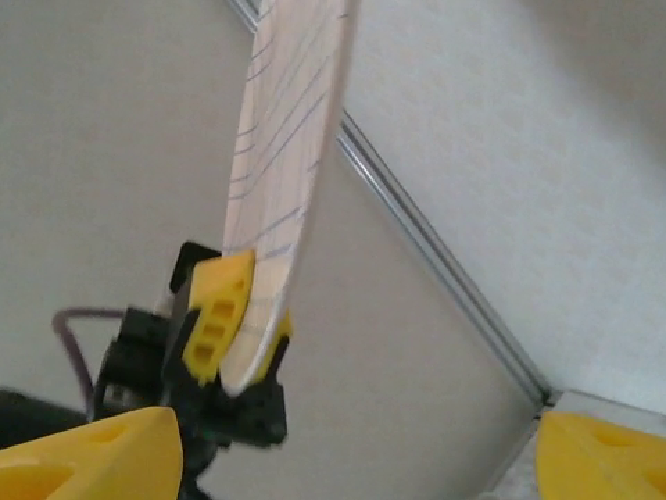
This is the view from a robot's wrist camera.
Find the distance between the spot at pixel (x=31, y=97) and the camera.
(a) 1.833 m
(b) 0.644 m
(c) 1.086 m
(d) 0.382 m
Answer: (b)
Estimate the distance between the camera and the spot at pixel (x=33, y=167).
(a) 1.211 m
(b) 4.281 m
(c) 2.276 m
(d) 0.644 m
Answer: (d)
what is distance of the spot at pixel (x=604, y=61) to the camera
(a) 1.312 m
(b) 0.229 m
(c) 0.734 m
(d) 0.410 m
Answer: (d)
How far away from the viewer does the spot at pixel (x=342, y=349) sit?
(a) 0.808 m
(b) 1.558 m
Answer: (a)
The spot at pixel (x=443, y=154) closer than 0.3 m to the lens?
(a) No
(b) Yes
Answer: (a)
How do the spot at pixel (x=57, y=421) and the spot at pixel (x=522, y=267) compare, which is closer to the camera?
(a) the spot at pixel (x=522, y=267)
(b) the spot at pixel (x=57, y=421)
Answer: (b)
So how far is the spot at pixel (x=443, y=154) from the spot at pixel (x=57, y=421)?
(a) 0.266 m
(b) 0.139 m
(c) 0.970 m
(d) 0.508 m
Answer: (d)
